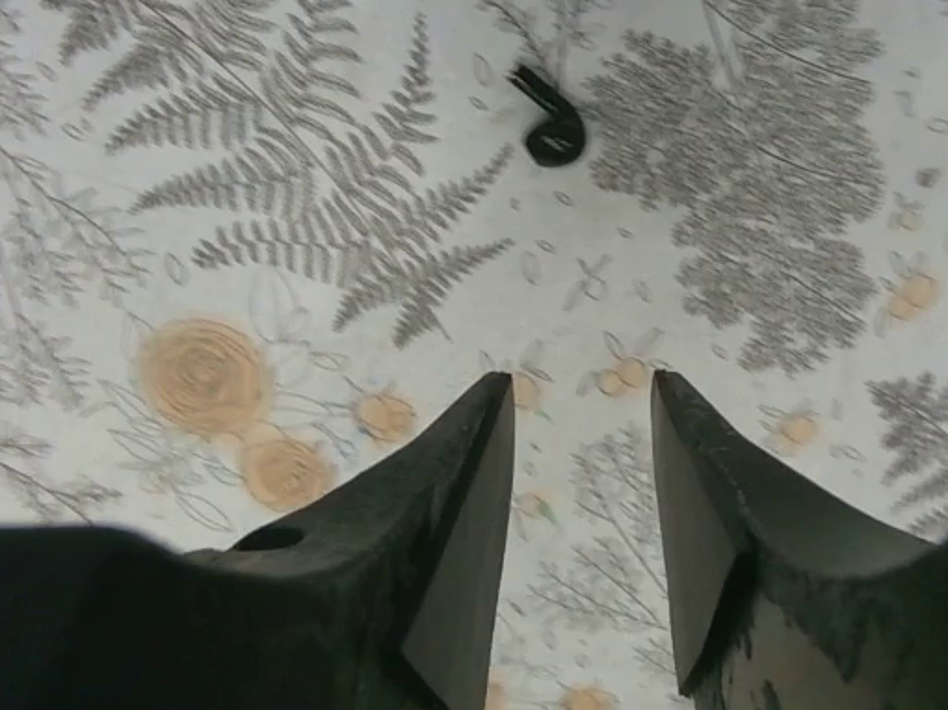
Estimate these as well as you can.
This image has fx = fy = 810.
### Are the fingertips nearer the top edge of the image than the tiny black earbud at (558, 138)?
no

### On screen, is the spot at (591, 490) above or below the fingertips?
below

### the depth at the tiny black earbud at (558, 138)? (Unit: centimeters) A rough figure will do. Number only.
23

